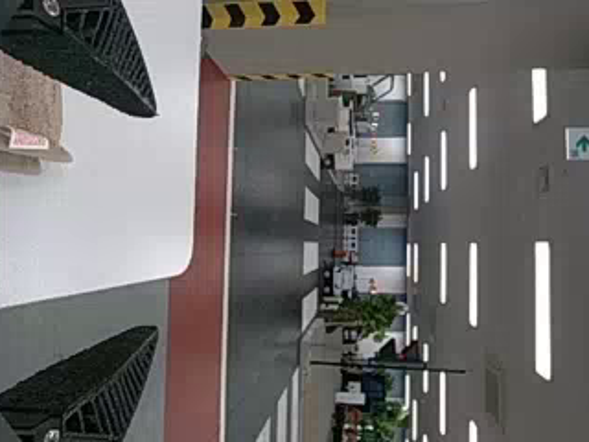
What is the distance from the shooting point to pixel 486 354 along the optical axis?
5.219m

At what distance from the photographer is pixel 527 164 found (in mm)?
4015

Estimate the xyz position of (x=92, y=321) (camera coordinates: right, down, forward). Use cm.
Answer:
(-80.2, 40.0, 163.4)

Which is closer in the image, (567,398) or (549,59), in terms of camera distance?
(549,59)

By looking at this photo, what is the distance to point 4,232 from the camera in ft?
0.860

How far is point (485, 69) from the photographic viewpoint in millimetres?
2602

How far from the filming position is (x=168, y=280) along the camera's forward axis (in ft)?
7.484

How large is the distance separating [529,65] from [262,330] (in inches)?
129.99

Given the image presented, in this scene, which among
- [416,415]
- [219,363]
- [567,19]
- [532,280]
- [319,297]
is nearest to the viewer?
[567,19]

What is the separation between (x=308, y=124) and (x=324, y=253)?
3790 millimetres

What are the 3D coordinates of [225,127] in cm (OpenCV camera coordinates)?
(-51.4, -69.8, 302.9)

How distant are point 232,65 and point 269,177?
1.742 metres

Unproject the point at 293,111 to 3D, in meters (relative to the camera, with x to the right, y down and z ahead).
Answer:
(-0.008, -1.558, 5.686)

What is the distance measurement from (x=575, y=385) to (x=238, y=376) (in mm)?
2720

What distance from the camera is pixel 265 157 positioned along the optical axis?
4.238m

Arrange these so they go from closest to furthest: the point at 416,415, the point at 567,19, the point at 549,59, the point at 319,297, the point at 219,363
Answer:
the point at 567,19 → the point at 549,59 → the point at 219,363 → the point at 319,297 → the point at 416,415

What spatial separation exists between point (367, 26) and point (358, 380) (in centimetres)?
1196.9

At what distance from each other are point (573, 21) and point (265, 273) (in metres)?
3.331

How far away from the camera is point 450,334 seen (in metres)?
7.555

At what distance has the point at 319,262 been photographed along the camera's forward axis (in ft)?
28.252

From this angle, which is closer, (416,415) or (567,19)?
(567,19)

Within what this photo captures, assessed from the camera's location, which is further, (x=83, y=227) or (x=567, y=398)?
(x=567, y=398)

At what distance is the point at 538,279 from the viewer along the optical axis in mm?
3648
